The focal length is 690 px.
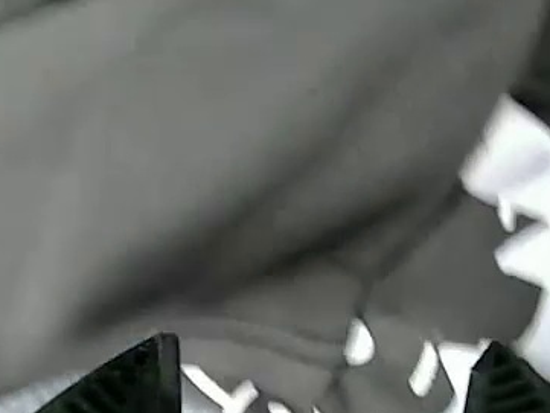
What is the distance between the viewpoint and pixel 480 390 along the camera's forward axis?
0.366 feet

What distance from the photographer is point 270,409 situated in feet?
0.497

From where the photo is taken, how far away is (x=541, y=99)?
147 millimetres

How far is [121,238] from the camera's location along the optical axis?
121mm

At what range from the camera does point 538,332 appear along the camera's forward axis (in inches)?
5.77

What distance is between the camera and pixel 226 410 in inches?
6.14

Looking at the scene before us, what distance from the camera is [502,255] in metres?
0.145

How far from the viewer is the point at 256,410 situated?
0.153 m
